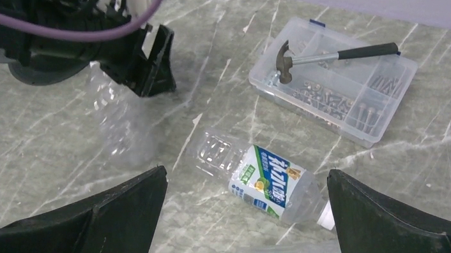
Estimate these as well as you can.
<question>How far ahead of the fingertips, in the direction they point, is the small hammer at [387, 48]? A rough figure will do.</question>
<answer>approx. 26 cm</answer>
<question>In 3D, how far are the fingertips from the bottle at [270, 182]? A rough figure will do.</question>
<answer>approx. 17 cm</answer>
<question>Would you need to slide right to line up with the cap at [325, 220]?</question>
<answer>yes</answer>
<question>Align with the small hammer at [387, 48]: left or right?</question>
<answer>right</answer>
